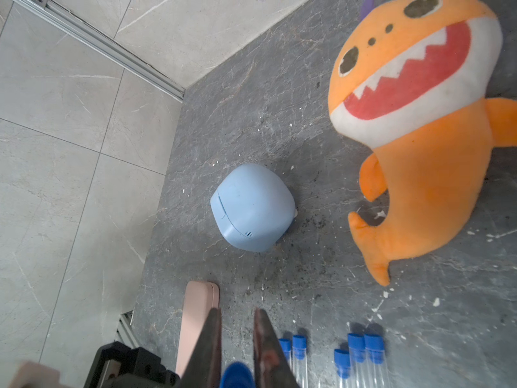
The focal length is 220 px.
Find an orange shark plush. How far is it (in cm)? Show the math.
Location: (408, 102)
Edge pixels: (362, 22), (471, 211)
Apparent span = √((471 - 362)² + (211 - 22)²) = 218 px
Real span ≈ 16.8 cm
Distance from the camera = focal length × real span / apparent span = 220 × 16.8 / 218 = 17.0 cm
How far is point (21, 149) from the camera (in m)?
0.529
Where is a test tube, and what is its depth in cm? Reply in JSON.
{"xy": [299, 341], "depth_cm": 24.9}
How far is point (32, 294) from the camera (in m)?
0.537
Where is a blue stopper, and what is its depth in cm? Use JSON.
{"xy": [342, 356], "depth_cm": 21.5}
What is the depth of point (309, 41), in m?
0.360
